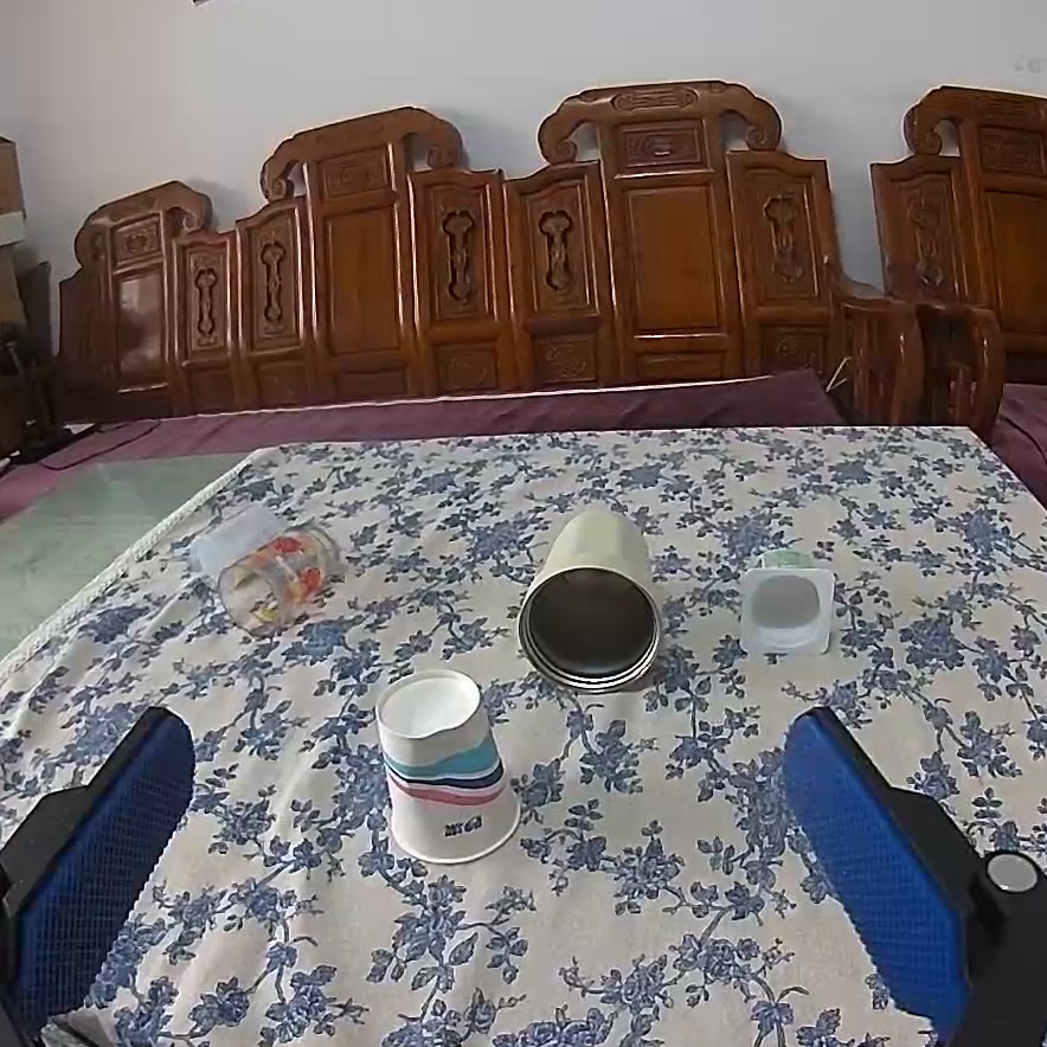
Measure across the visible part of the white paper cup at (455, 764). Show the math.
True size ≈ 5.8 cm
Endpoints: (386, 774), (501, 759)
Size in pixels = √((501 − 386)² + (774 − 759)²) = 116 px
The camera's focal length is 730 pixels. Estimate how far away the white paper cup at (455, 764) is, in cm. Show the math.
Distance from the camera = focal length × true size ÷ size in pixels = 730 × 5.8 ÷ 116 = 36.5 cm
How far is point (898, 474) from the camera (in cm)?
69.8
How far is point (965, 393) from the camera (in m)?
0.888
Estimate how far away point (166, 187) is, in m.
1.725
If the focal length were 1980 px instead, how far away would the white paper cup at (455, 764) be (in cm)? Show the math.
Distance from the camera = focal length × true size ÷ size in pixels = 1980 × 5.8 ÷ 116 = 99.0 cm
